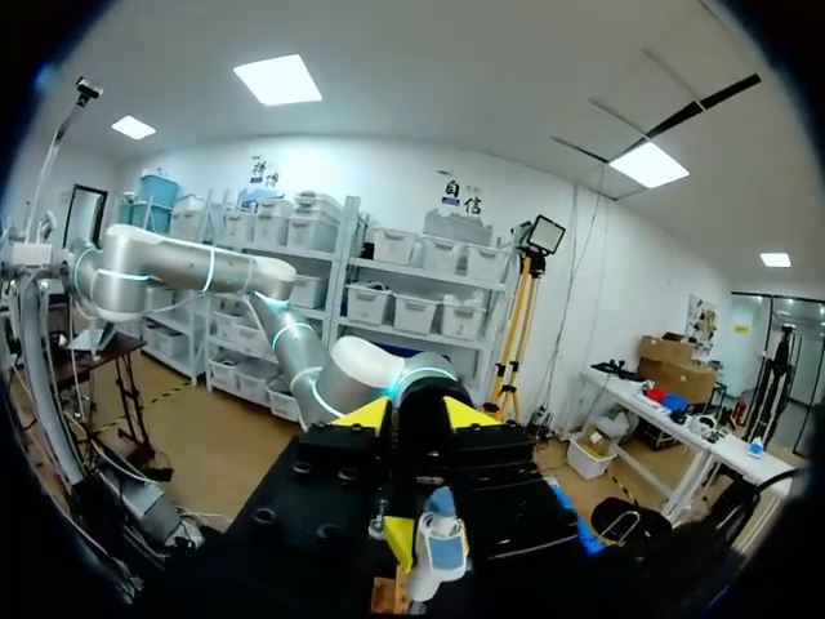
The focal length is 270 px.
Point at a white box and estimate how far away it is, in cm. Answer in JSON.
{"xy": [414, 310], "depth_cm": 174.3}
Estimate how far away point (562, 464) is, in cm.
180.1
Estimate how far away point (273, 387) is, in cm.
178.1
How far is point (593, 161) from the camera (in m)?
1.813
